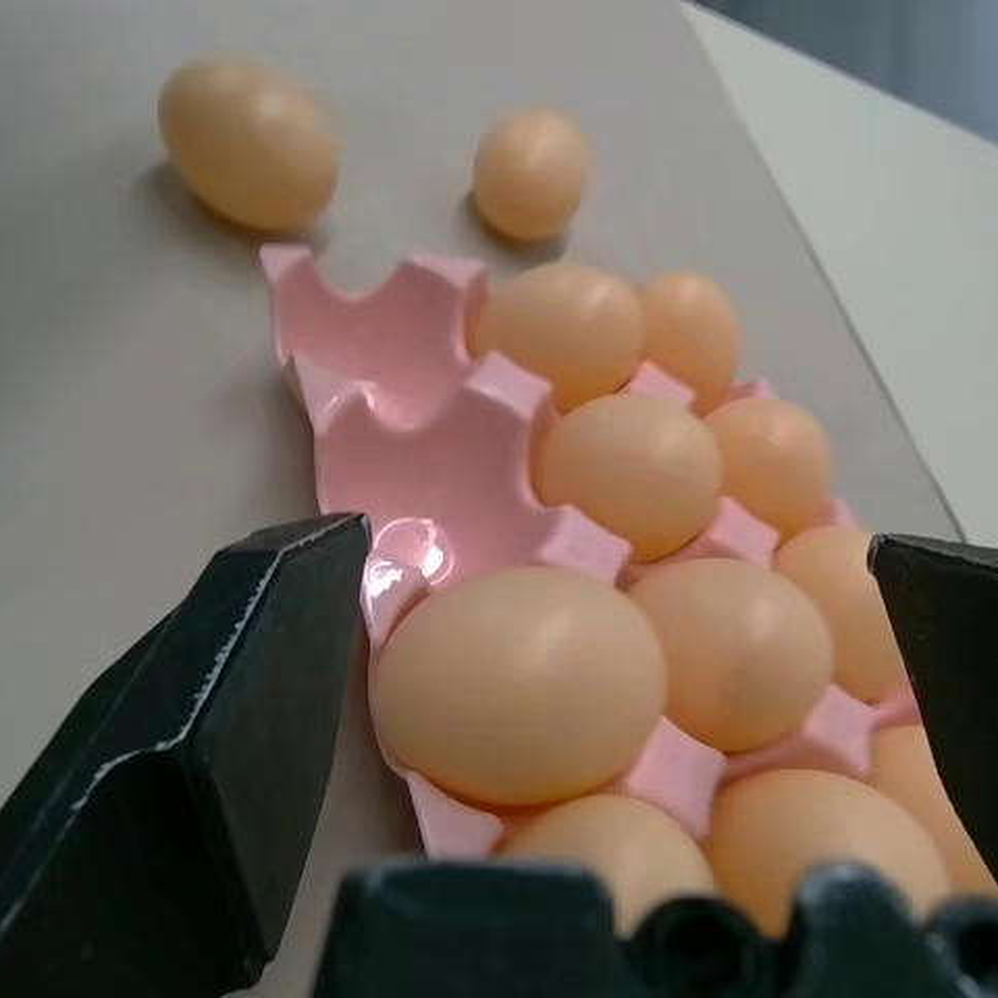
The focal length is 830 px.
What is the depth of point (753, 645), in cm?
15.6
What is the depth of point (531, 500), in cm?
17.9
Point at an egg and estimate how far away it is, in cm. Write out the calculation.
Location: (254, 146)
Edges: (195, 193), (300, 89)
Size in the image = √((300 − 195)² + (193 − 89)²) = 148 px
True size ≈ 3.8 cm
Depth = focal length × true size / size in the image = 830 × 3.8 / 148 = 21.3 cm
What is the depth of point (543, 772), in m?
0.13
